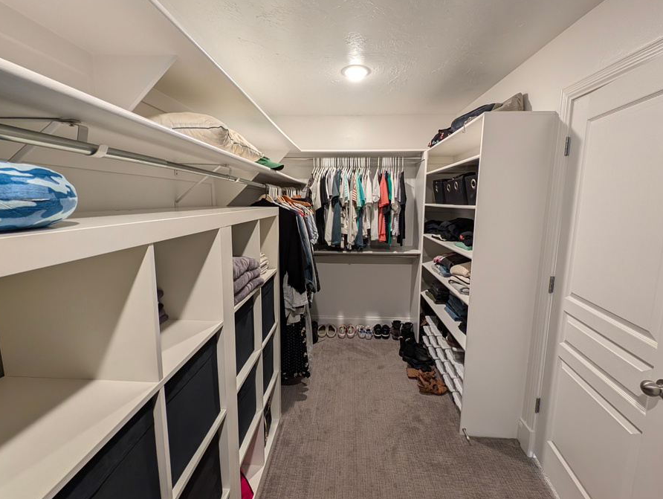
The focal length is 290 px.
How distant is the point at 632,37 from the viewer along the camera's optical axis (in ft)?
3.69

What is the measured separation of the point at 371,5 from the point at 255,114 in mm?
751

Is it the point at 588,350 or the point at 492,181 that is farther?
the point at 492,181

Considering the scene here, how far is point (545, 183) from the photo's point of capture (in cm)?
159

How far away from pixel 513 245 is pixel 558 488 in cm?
128

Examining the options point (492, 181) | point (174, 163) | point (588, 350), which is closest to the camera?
point (174, 163)

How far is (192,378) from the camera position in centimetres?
92

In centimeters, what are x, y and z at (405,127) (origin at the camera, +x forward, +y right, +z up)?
(302, 79, 131)

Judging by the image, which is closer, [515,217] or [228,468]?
[228,468]

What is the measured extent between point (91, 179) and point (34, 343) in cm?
54

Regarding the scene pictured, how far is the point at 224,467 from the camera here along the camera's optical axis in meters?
1.18

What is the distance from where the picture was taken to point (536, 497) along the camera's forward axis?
153cm

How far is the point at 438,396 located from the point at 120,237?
2.45 meters

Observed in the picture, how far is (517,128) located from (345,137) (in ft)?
6.08

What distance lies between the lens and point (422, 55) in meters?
1.72

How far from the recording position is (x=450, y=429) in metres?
1.98

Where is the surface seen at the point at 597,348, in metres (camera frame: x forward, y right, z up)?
(1.30, 1.20, -0.44)

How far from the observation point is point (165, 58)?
90cm

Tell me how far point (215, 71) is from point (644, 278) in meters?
1.79

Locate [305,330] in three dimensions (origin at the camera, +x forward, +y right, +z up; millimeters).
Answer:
(2309, -200, -633)

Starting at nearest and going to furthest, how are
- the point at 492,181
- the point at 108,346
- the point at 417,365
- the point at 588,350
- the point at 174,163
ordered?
the point at 108,346
the point at 174,163
the point at 588,350
the point at 492,181
the point at 417,365

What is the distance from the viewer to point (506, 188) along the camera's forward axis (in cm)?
162

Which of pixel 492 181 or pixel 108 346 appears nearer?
pixel 108 346
